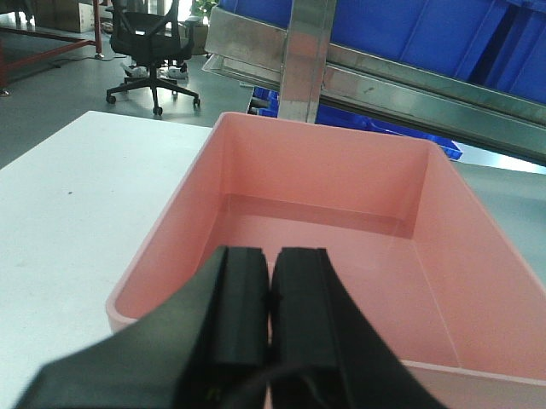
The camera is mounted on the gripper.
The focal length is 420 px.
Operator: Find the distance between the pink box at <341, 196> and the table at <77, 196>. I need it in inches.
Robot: Around 11.9 in, point to point.
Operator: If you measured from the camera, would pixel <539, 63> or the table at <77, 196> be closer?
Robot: The table at <77, 196> is in front.
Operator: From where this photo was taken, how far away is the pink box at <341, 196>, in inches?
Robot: I'd say 19.6 in.
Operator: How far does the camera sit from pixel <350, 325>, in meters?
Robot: That's 0.080 m.
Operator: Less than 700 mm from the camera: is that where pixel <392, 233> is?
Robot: yes
